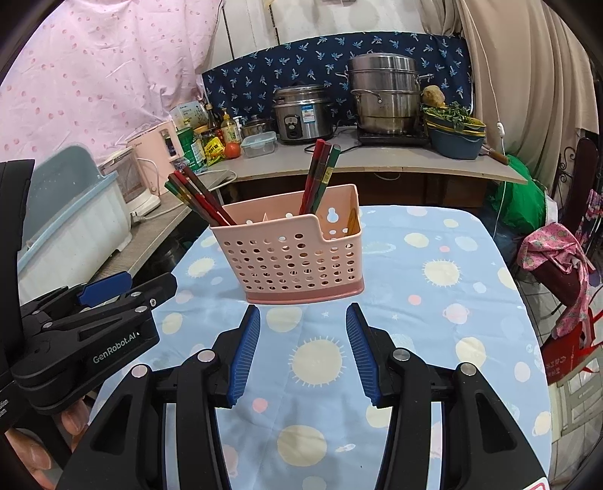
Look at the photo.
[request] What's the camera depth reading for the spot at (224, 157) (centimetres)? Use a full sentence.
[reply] The distance from the camera to the spot at (224, 157) is 96.5 cm.
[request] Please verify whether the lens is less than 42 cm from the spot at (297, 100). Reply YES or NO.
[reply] NO.
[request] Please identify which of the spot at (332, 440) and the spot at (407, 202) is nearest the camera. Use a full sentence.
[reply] Between the spot at (332, 440) and the spot at (407, 202), the one that comes first in depth is the spot at (332, 440).
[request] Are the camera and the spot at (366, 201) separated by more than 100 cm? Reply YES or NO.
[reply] NO.
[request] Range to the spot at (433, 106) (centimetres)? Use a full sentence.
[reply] Relative to the camera, the spot at (433, 106) sits at a depth of 71.4 cm.
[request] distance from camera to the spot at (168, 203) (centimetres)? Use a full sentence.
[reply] Seen from the camera, the spot at (168, 203) lies at a depth of 61.5 cm.
